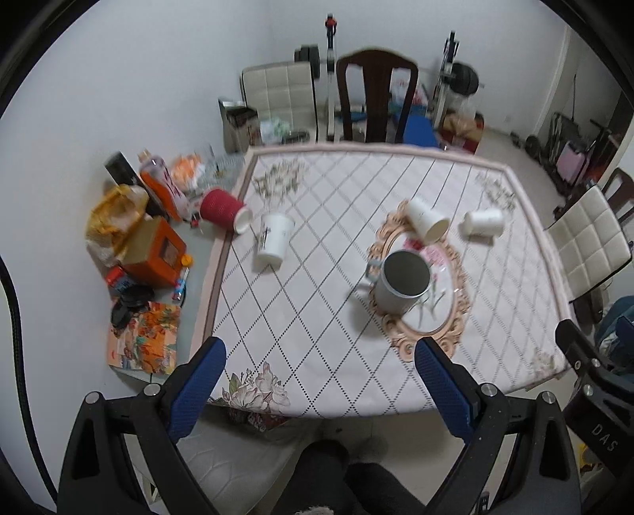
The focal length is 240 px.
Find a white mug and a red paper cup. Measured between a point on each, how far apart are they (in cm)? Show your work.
White mug: pixel (403, 277), depth: about 37.4 cm
Red paper cup: pixel (221, 208), depth: about 49.5 cm
Difference across the image: about 38.1 cm
Depth difference = 49.5 - 37.4 = 12.1 cm
Distance = sqrt(difference across the image^2 + depth difference^2) = sqrt(38.1^2 + 12.1^2) = 40.0 cm
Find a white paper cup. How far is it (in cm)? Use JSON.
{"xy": [430, 224], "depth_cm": 44.6}
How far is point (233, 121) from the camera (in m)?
0.913
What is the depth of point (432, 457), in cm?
77.9
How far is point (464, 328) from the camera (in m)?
0.405
